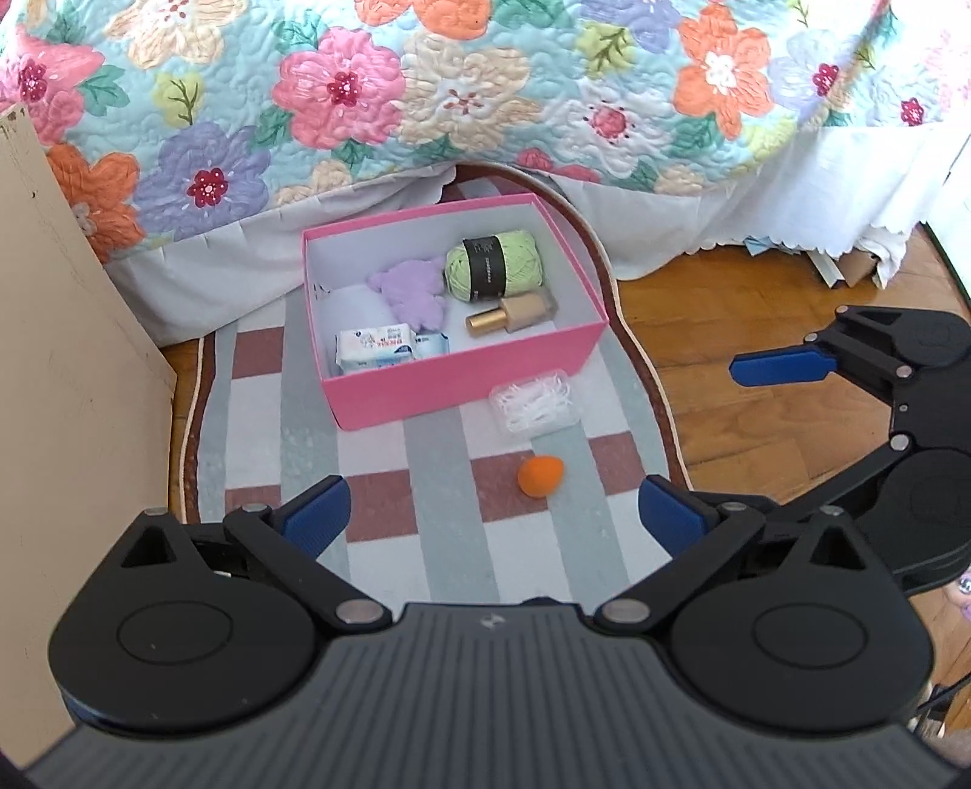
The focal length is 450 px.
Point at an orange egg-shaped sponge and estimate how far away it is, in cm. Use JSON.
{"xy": [541, 475], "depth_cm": 42.5}
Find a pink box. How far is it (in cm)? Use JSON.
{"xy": [341, 253], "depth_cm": 50.4}
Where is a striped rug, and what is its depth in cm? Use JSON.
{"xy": [443, 524], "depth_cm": 42.0}
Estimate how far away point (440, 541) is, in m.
0.41
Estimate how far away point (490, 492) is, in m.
0.44
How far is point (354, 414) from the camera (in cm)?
43.2
